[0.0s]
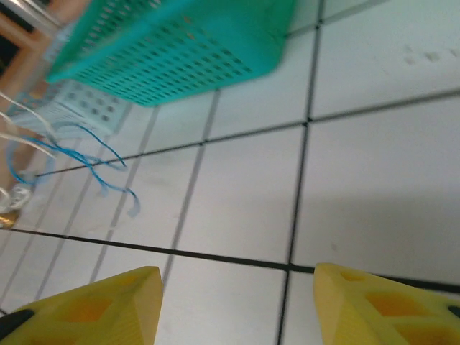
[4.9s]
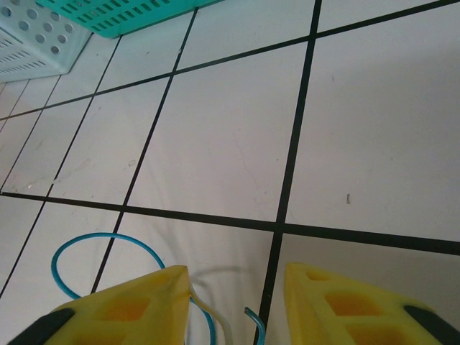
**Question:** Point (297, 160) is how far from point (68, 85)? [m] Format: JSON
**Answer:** {"estimate_m": 0.282}

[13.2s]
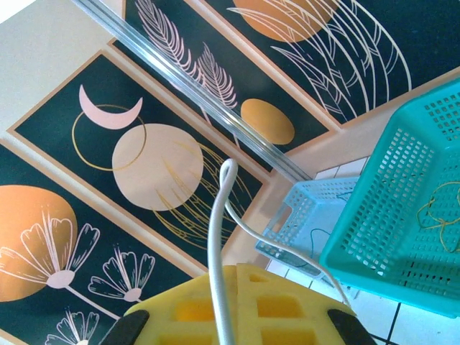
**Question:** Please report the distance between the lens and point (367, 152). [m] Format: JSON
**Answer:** {"estimate_m": 0.698}

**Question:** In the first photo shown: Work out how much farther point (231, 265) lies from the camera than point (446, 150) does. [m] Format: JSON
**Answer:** {"estimate_m": 0.045}

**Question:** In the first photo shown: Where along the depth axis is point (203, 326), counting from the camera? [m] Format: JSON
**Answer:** {"estimate_m": 0.177}

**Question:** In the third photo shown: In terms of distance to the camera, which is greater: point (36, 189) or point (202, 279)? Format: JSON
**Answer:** {"estimate": "point (36, 189)"}

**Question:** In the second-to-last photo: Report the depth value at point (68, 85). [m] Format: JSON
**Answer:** {"estimate_m": 0.299}

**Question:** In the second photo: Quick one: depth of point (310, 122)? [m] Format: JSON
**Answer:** {"estimate_m": 0.125}

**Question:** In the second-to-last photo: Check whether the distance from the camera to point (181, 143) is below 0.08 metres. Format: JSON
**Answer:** {"estimate": false}

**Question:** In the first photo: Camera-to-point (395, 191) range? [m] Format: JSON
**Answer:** {"estimate_m": 0.146}

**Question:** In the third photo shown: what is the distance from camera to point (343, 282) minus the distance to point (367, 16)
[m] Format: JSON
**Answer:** {"estimate_m": -0.094}

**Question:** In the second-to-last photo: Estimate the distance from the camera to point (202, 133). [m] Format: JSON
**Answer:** {"estimate_m": 0.159}

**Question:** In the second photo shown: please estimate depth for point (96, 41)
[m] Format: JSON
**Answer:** {"estimate_m": 0.308}

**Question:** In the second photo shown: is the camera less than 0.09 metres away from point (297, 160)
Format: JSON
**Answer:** {"estimate": false}

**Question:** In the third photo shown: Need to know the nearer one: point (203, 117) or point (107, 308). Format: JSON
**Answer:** {"estimate": "point (107, 308)"}

